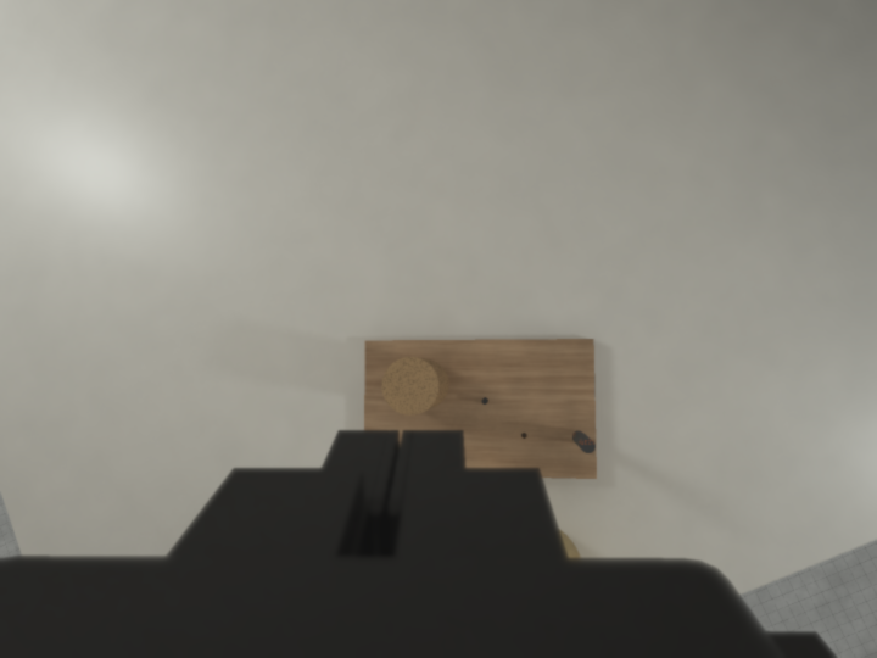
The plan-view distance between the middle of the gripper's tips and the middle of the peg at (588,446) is 3.4 inches.
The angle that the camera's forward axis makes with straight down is 9°.
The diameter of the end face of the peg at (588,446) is 0.4 inches.
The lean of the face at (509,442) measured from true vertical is 90°.
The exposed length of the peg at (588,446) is 2.2 inches.
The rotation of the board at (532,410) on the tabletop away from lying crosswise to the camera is 0°.
